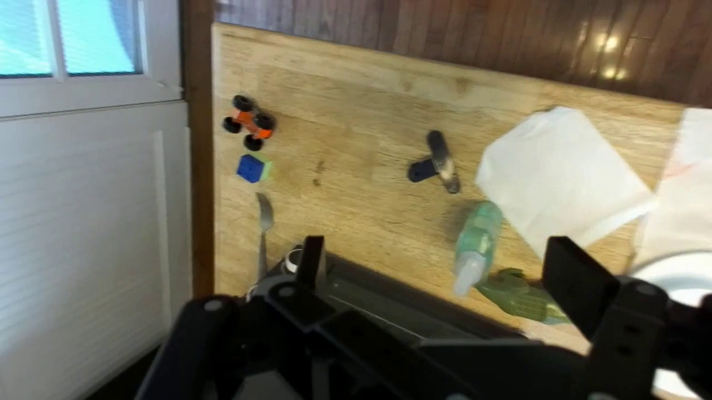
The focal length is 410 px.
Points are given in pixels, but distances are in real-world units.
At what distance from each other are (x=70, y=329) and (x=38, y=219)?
1.797ft

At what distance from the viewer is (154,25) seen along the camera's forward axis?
167.3 cm

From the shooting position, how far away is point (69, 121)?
147.2 centimetres

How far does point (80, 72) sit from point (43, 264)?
0.737 m

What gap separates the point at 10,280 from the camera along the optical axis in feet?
4.775

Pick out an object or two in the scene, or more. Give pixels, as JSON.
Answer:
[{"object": "white-ringed knob", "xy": [293, 260]}]

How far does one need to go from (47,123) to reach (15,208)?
31.3 centimetres

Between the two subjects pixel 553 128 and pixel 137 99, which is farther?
pixel 137 99

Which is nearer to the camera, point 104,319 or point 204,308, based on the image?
point 204,308

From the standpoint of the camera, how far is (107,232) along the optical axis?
5.772 ft

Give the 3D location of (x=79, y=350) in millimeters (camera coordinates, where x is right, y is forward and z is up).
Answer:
(-1232, 1805, -652)

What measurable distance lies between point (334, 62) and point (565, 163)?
0.318 meters

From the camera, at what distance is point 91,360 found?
1.876 meters

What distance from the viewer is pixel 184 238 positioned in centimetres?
217.9

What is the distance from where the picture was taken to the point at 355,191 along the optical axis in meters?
0.604

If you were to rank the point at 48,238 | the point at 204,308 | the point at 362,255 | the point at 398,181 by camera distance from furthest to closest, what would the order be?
the point at 48,238
the point at 362,255
the point at 398,181
the point at 204,308

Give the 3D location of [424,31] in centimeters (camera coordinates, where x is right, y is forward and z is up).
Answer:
(22.3, 138.8, 58.3)

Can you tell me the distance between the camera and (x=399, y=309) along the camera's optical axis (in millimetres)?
571
